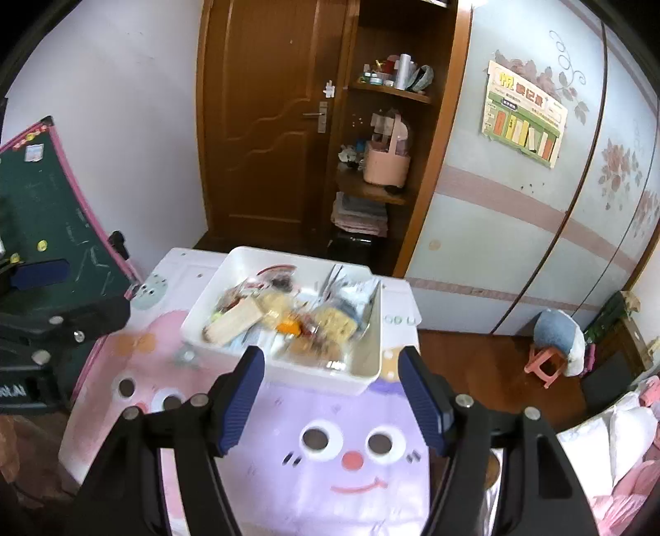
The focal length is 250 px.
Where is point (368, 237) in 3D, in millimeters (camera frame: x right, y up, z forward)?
(190, 234, 1253)

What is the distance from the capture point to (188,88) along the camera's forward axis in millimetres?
954

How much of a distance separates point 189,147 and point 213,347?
1461 mm

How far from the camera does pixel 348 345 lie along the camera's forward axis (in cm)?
45.9

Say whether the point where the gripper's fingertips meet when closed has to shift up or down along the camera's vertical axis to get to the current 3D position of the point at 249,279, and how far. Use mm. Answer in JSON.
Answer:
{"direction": "up", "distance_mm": 47}

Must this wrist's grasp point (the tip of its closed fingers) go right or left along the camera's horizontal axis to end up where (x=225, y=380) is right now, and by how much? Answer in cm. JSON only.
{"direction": "left", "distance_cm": 4.4}

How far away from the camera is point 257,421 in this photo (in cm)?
34.2

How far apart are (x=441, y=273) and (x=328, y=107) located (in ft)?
3.490

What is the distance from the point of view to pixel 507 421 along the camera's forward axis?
0.213 feet

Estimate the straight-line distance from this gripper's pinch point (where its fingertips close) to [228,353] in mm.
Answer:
263

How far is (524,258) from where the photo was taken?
0.965 m

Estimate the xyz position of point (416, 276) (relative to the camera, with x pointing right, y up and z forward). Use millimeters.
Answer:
(389, 35, 1108)

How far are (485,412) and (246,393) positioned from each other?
9.2 centimetres

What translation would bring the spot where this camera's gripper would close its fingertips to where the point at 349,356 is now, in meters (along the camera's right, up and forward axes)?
(0.032, -0.095, 0.319)

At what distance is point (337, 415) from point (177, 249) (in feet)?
1.976

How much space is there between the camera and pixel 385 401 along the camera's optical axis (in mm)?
390

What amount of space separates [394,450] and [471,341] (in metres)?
1.281

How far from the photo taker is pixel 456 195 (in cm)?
82.4

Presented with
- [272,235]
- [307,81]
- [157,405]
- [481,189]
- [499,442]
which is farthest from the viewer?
[272,235]

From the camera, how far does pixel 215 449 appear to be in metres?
0.061

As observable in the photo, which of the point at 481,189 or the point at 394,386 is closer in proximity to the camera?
the point at 394,386

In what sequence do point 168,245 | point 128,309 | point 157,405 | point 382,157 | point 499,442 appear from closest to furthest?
point 499,442, point 128,309, point 157,405, point 382,157, point 168,245

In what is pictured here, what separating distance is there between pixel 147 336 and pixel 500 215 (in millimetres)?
1229

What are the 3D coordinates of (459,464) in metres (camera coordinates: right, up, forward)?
(0.035, -0.050, 0.049)

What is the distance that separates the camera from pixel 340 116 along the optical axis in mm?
1168

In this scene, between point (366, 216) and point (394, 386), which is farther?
point (366, 216)

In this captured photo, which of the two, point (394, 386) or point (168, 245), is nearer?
point (394, 386)
